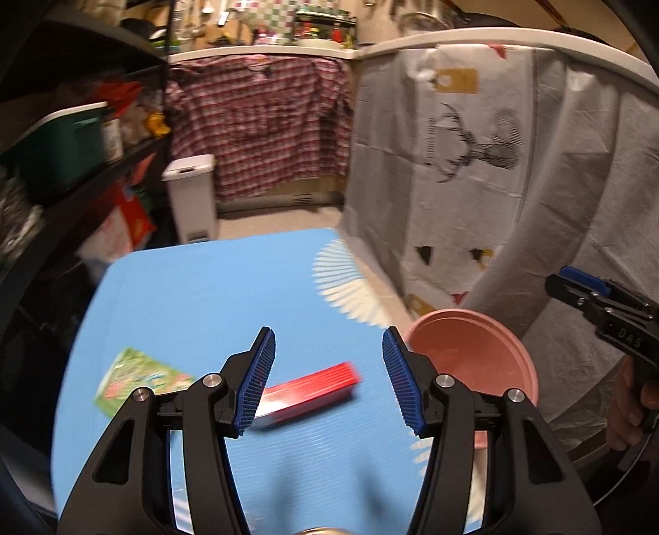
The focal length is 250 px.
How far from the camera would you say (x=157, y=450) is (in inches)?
1.82

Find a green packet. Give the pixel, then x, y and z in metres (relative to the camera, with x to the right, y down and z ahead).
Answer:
[137,377], at (-0.217, 0.123, 0.206)

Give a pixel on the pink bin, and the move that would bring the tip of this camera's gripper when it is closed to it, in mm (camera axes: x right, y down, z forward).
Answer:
[473,353], offset (279, 131, 285)

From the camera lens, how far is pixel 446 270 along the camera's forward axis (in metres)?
0.596

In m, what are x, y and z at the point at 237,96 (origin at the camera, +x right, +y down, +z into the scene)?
(-0.384, -0.714, 0.830)

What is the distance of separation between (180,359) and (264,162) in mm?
999

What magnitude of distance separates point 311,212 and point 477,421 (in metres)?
1.283

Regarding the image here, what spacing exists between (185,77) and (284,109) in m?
0.472

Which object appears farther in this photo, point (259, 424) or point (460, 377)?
point (460, 377)

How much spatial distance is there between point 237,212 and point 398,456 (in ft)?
4.102

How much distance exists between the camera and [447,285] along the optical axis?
603 millimetres

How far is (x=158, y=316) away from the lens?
291mm

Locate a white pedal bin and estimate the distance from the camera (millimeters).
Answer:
(191, 197), 834 millimeters

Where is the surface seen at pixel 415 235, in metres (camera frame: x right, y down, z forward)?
(0.236, -0.089, 0.667)

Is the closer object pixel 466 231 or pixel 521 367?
pixel 521 367

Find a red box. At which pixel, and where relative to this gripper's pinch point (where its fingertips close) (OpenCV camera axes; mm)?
(311, 390), offset (-17, 77, 82)

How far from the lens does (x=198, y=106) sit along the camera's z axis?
31.12 inches

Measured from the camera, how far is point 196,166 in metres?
0.783

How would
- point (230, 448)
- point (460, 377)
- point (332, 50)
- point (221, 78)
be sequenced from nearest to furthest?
point (230, 448)
point (460, 377)
point (221, 78)
point (332, 50)

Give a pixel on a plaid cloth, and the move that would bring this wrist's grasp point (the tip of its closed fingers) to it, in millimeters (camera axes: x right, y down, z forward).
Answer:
(259,127), offset (-306, -643, 818)

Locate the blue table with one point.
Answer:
[197,296]

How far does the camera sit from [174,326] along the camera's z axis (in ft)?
0.934

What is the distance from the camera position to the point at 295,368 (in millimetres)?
264
